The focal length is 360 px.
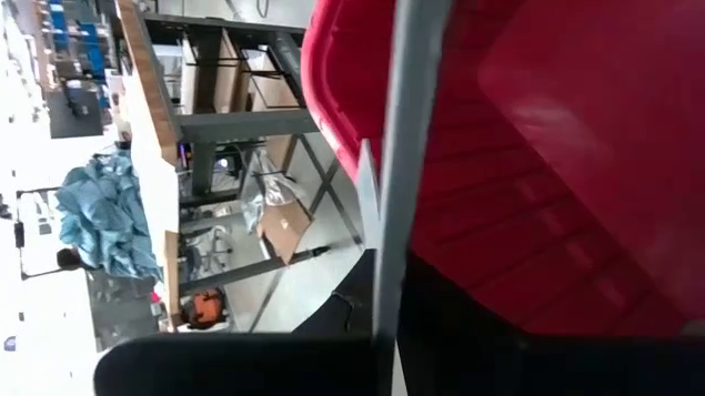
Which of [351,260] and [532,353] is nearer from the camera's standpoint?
[532,353]

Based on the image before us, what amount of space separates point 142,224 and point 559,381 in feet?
5.67

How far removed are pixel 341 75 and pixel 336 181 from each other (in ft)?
5.93

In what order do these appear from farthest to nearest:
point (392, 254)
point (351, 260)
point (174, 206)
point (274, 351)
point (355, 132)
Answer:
point (351, 260)
point (174, 206)
point (355, 132)
point (392, 254)
point (274, 351)

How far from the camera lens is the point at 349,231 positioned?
2.02 meters

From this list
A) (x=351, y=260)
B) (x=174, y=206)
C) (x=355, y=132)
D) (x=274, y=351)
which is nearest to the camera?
(x=274, y=351)

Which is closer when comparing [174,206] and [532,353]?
[532,353]

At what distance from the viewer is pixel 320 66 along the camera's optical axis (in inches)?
9.12

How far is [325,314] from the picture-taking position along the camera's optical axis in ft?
0.21

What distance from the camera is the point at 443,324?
0.06 metres

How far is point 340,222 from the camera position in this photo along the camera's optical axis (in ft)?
6.83

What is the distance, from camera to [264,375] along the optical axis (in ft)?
0.11

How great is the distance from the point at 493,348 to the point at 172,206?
42.09 inches

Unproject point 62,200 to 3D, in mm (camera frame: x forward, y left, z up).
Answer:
(1519, 1229, -10)

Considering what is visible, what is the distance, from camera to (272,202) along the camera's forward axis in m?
1.77

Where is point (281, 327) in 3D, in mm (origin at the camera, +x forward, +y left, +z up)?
(3005, 598, -1091)

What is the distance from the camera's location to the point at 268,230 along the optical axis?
1.85 metres

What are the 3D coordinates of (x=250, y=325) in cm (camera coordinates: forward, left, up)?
(361.3, 103.3, -128.9)

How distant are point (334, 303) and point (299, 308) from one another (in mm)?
2759

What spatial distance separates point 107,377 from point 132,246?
5.574 ft

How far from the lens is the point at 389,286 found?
0.215 ft

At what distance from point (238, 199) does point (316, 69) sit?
196.1 cm

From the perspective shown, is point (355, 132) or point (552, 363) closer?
point (552, 363)
